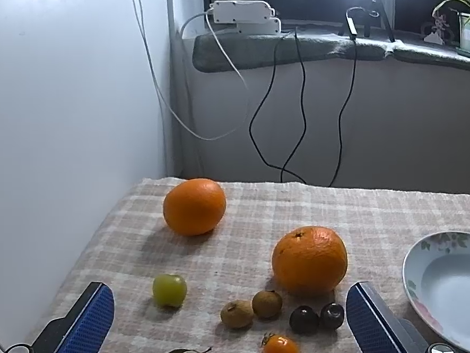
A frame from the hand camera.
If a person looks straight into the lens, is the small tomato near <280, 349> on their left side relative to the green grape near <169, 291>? Yes
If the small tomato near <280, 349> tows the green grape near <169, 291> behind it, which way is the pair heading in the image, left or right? Right
